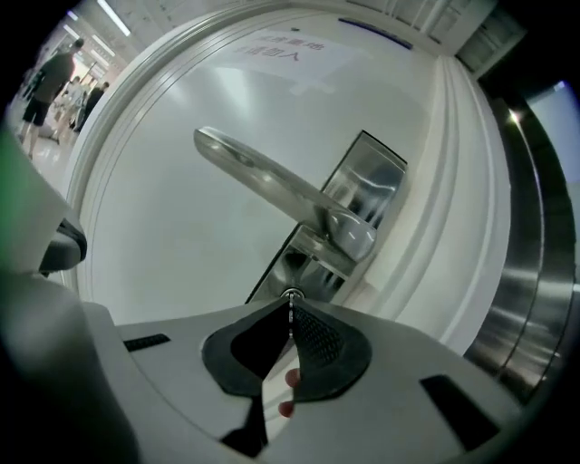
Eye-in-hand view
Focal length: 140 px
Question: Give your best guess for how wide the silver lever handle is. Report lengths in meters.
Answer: 0.019 metres.

